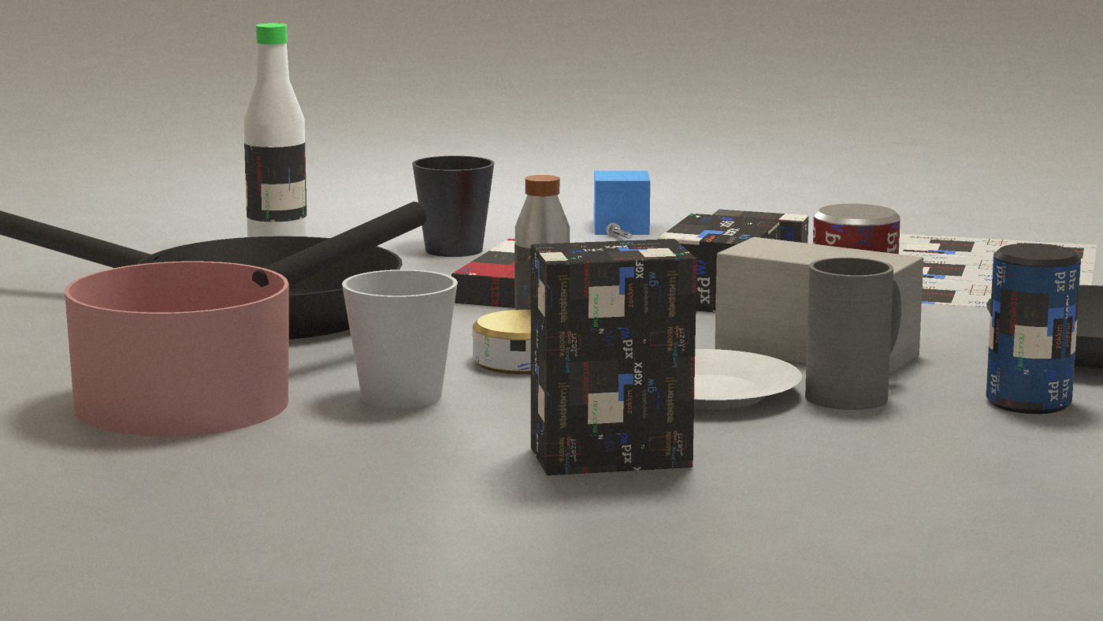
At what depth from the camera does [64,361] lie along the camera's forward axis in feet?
6.11

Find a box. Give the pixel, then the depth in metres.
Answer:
[612,355], 1.563 metres

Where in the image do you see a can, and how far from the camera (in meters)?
(1033, 328), 1.704 meters

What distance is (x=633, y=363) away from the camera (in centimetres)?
156.7

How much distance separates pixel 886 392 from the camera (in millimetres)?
1750

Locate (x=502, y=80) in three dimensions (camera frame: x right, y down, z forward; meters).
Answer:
(-0.075, -0.351, 3.412)

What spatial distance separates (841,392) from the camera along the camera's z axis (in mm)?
1731

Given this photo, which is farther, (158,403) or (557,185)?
(557,185)

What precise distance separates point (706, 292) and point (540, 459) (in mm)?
471

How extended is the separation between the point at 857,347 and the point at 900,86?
171.1 centimetres

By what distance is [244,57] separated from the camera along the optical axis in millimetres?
3651

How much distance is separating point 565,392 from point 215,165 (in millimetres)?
1255

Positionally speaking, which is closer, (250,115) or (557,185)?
(557,185)

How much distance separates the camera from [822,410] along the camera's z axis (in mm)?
1731

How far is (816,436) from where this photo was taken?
5.471 ft

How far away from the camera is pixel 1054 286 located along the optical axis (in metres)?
1.70

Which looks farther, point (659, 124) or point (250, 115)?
point (659, 124)

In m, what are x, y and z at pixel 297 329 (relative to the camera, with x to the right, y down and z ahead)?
(-0.219, 0.017, 1.928)

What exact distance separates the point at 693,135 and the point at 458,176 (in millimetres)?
789
